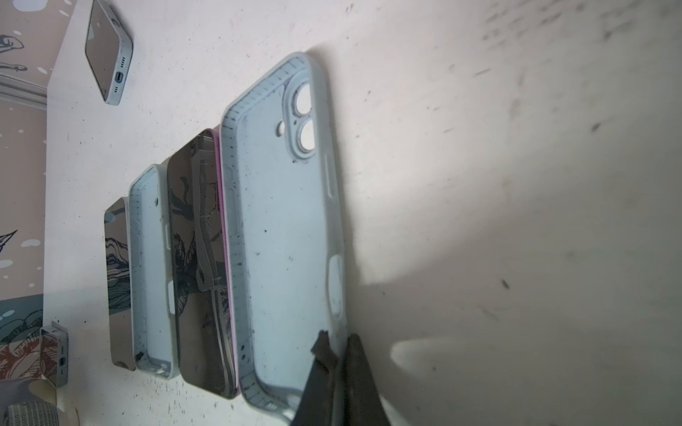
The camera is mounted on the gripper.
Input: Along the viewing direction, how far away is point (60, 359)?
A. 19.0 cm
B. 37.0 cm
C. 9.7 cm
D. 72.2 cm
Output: B
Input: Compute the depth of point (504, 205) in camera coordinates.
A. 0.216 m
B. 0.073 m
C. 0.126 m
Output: B
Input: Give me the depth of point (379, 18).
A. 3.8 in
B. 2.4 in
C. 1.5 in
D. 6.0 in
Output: A
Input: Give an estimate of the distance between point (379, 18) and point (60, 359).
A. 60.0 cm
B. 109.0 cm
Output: A
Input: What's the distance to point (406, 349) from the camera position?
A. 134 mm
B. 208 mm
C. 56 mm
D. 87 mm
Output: D
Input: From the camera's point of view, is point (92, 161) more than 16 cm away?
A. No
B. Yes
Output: B
